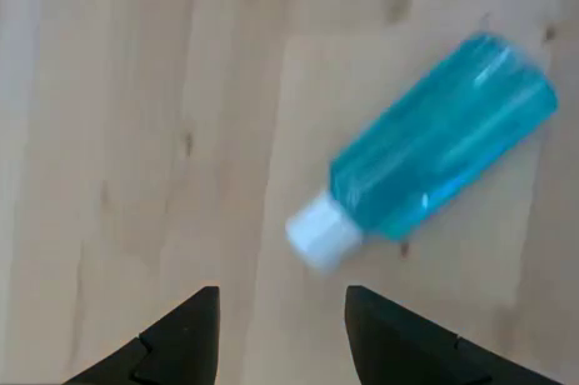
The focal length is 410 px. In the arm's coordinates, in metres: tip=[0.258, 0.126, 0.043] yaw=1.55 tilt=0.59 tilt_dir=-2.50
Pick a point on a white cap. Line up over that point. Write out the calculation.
White cap: pixel (324, 235)
Where the gripper would land: (321, 290)
Error right in the picture ≈ 0.006 m
Error up in the picture ≈ 0.020 m
Picture right, in the arm's axes = (cos(yaw), sin(yaw)) = (cos(1.55), sin(1.55)) = (0.021, 1.000)
Picture up, in the arm's axes = (-sin(yaw), cos(yaw)) = (-1.000, 0.021)
Move = error right · picture right + error up · picture up = 0.006 · (0.021, 1.000) + 0.020 · (-1.000, 0.021) = (-0.020, 0.006) m
Goal = tip + move = (0.258, 0.126) + (-0.020, 0.006) = (0.238, 0.132) m
Length of the move = √((-0.020)² + 0.006²) = 0.021 m
Lined up to begin with (within 0.02 m)? 0.021 ≥ 0.02, so no
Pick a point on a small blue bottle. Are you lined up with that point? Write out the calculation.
Small blue bottle: pixel (483, 99)
Where the gripper would land: (321, 290)
Error right in the picture ≈ 0.056 m
Error up in the picture ≈ 0.060 m
Picture right, in the arm's axes = (cos(yaw), sin(yaw)) = (cos(1.55), sin(1.55)) = (0.021, 1.000)
Picture up, in the arm's axes = (-sin(yaw), cos(yaw)) = (-1.000, 0.021)
Move = error right · picture right + error up · picture up = 0.056 · (0.021, 1.000) + 0.060 · (-1.000, 0.021) = (-0.059, 0.057) m
Goal = tip + move = (0.258, 0.126) + (-0.059, 0.057) = (0.199, 0.183) m
Length of the move = √((-0.059)² + 0.057²) = 0.082 m
Lined up (within 0.02 m)? 0.082 ≥ 0.02, so no
